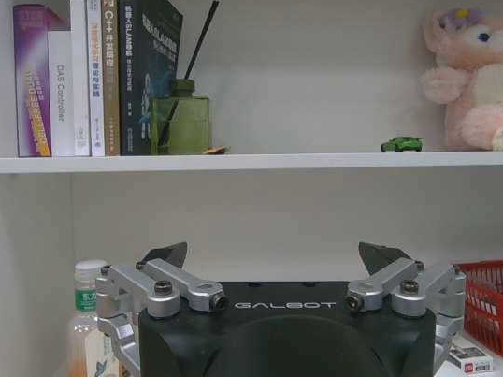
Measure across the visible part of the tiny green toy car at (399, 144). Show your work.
Physical size: about 7.1 cm
Edges: (380, 144), (423, 144)
Size in the image = 423 - 380 = 43 px
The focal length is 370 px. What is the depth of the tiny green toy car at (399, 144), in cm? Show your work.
Depth = focal length * physical size / size in the image = 370 * 7.1 / 43 = 61.1 cm
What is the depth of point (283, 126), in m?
0.707
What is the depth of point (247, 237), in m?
0.709
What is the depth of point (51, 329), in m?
0.576
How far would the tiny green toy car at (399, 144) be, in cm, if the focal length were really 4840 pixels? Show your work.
Depth = focal length * physical size / size in the image = 4840 * 7.1 / 43 = 799.2 cm
